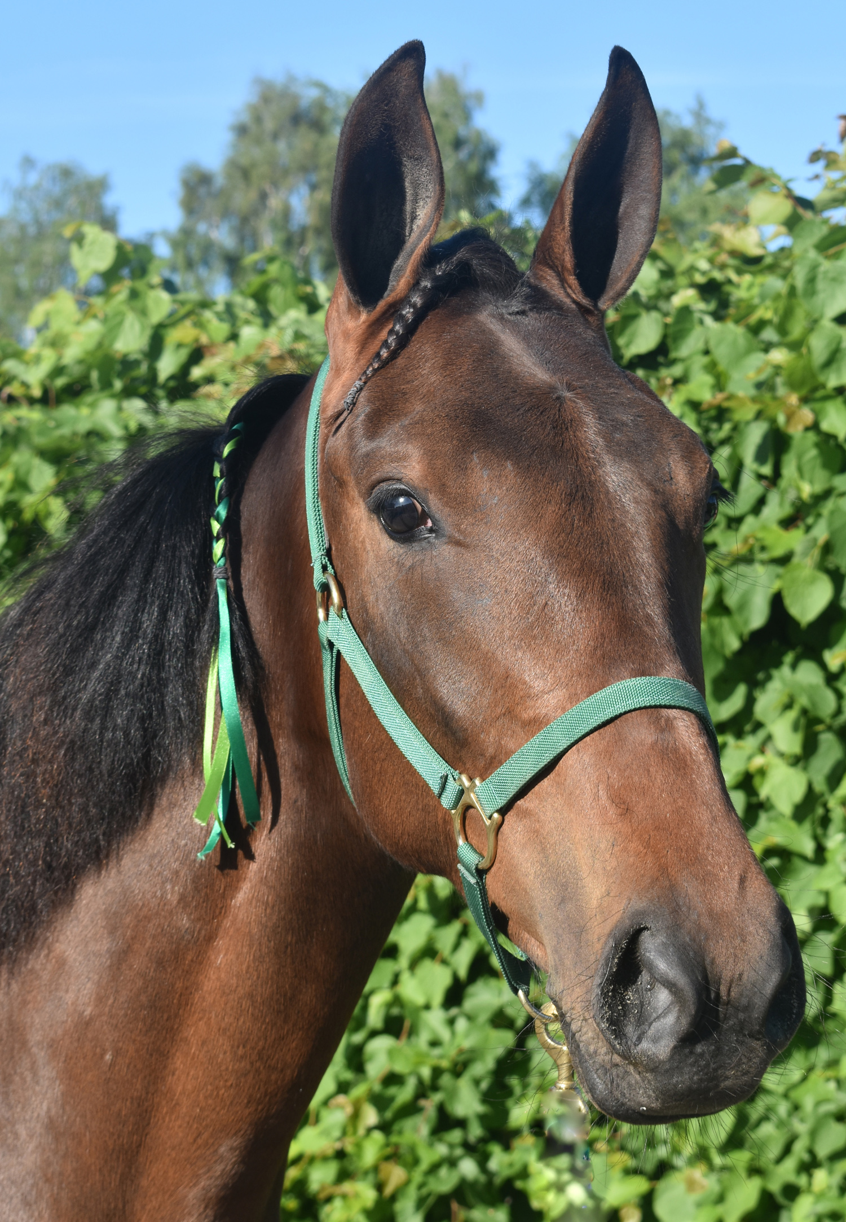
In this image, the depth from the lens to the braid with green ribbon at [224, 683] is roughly 92.6 centimeters.
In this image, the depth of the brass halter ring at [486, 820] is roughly 83.9 centimeters.
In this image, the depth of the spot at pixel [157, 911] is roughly 92.6 centimeters.
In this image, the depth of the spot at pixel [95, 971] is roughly 92.7 centimeters.
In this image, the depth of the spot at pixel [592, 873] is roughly 77.4 centimeters.
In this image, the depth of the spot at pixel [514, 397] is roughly 85.6 centimeters.
